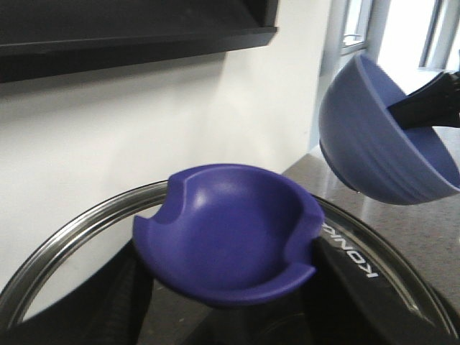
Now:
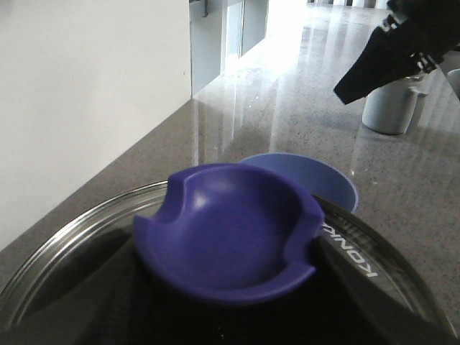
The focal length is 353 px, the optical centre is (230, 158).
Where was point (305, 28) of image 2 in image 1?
hidden
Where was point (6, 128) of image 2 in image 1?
hidden
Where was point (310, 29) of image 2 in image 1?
hidden
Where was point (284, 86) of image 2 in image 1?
hidden
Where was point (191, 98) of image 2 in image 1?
[307, 154]
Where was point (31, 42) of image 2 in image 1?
[220, 112]
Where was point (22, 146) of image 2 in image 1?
hidden
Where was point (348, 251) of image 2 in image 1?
on the gripper
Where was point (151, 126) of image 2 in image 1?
hidden
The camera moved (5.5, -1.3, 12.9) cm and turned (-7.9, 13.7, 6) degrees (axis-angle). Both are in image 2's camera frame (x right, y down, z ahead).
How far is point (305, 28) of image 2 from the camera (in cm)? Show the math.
Match in image 1: hidden, so can't triangulate
Estimated depth ~ 146.5 cm
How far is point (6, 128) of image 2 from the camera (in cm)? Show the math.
Match in image 1: hidden, so can't triangulate
Estimated depth ~ 35.7 cm
